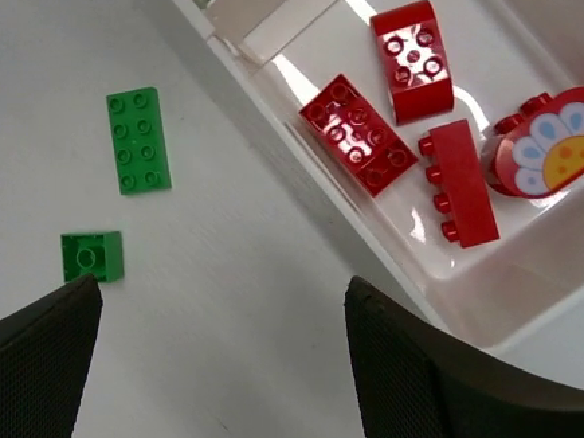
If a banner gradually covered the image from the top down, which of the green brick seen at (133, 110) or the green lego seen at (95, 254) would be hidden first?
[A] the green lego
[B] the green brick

B

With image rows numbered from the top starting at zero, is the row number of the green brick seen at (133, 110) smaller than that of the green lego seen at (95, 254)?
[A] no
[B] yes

B

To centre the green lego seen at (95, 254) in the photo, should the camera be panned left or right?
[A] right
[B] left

B

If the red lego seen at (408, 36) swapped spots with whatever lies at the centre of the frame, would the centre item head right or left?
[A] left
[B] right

B

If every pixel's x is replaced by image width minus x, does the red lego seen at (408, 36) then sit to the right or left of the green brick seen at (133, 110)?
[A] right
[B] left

B

